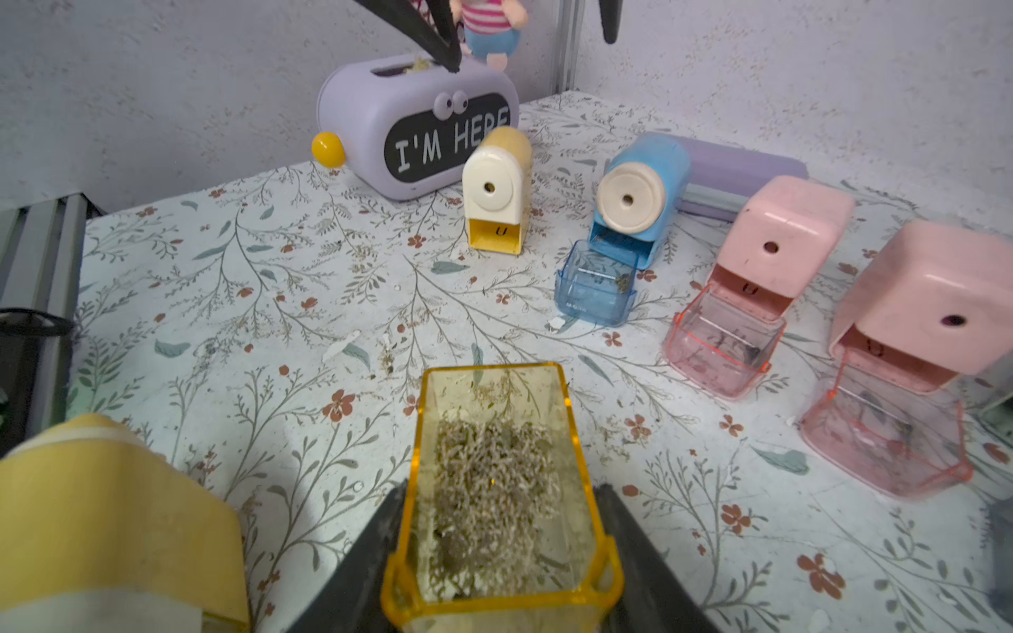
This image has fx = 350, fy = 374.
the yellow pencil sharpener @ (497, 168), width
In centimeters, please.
5.3
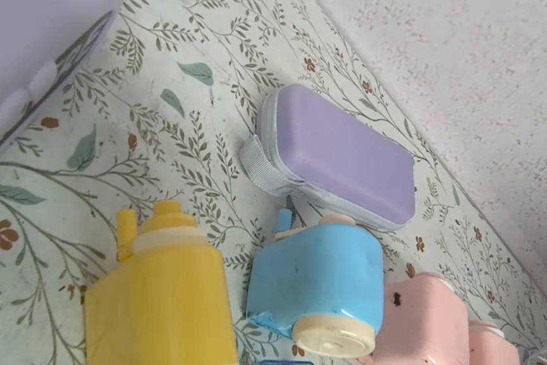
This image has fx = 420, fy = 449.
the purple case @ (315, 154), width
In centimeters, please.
7.1
